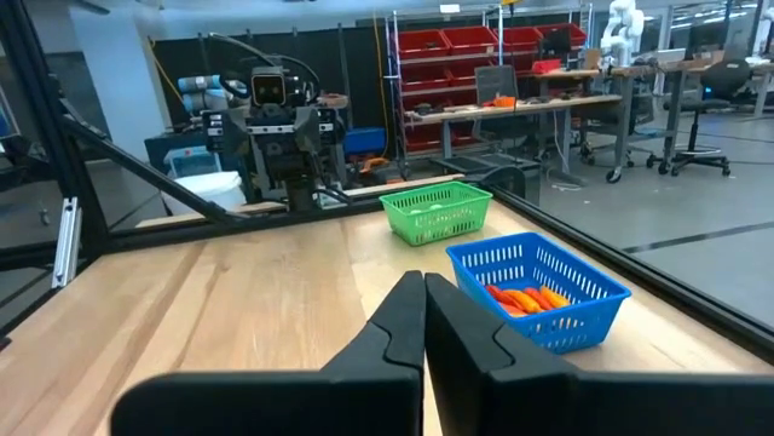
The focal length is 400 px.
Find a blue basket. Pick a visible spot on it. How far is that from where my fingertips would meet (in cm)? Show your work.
Where the fingertips would meet: pixel (426, 286), depth ≈ 10.9 cm
Blue basket: pixel (517, 260), depth ≈ 45.7 cm
Forward = object depth - fingertip depth = 45.7 - 10.9 = 34.8 cm
Right of the fingertips ≈ 13.8 cm
Down from the fingertips ≈ 2.9 cm
Total distance = sqrt(forward^2 + right^2 + down^2) = sqrt(34.8^2 + 13.8^2 + 2.9^2) = 37.5 cm
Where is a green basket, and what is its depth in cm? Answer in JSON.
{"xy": [437, 212], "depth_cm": 57.5}
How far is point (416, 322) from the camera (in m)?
0.075
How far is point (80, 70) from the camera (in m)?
3.914
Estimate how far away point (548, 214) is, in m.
0.629
